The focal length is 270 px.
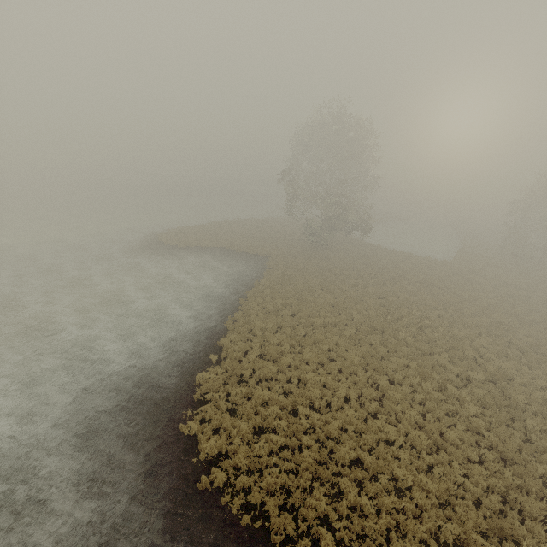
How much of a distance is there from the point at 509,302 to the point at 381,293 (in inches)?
485

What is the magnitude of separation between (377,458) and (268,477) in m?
4.44

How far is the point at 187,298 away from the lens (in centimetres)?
2266

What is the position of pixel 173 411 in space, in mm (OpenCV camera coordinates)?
(-4521, 6214, 12312)

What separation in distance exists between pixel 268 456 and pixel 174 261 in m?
24.4

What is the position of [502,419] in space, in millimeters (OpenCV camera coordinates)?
(10652, 6789, 12742)

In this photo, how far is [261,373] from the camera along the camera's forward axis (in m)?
14.5

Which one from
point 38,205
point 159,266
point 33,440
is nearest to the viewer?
point 33,440

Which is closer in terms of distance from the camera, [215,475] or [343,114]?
[215,475]

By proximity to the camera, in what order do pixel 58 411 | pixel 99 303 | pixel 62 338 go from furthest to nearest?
pixel 99 303, pixel 62 338, pixel 58 411

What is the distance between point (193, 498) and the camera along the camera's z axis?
362 inches

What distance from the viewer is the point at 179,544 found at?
811 centimetres

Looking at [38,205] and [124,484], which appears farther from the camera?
[38,205]

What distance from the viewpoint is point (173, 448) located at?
10.7m

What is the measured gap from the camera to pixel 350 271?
2981cm

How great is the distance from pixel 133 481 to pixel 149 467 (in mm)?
581

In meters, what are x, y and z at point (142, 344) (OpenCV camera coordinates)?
(-8.00, 4.35, 16.67)

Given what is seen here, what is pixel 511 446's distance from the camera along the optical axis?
11.2 m

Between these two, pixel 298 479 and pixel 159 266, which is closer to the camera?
pixel 298 479
